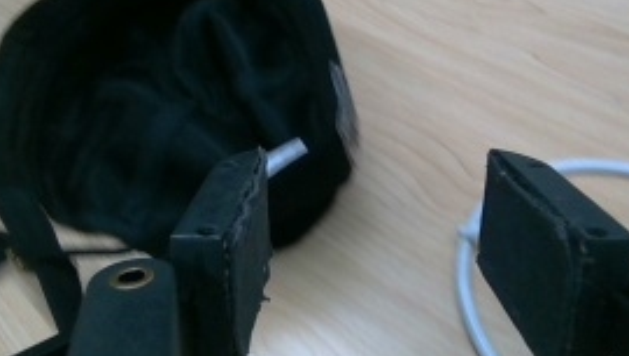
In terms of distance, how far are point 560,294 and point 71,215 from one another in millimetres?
240

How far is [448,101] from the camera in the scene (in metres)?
0.285

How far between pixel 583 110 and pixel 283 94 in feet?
0.538

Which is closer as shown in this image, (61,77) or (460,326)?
(460,326)

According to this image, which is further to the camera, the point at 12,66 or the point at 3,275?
the point at 12,66

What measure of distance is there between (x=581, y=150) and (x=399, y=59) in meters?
0.121

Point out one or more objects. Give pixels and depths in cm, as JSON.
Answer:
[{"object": "cap", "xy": [154, 52], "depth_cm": 29.9}]

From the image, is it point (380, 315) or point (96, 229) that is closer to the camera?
point (380, 315)

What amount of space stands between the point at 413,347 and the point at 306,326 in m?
0.043

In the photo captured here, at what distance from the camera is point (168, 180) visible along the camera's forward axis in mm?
245

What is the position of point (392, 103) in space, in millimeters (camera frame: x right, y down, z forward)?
(45, -43, 289)

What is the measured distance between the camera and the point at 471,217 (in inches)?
8.87

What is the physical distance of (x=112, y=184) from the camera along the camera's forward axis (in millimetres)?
257

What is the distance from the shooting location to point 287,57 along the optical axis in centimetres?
25.1

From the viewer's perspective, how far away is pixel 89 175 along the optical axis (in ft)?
0.865

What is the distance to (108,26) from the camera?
0.300 m

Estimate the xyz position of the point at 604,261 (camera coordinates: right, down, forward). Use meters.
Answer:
(0.039, 0.011, 0.067)

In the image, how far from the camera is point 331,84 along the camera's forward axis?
204mm
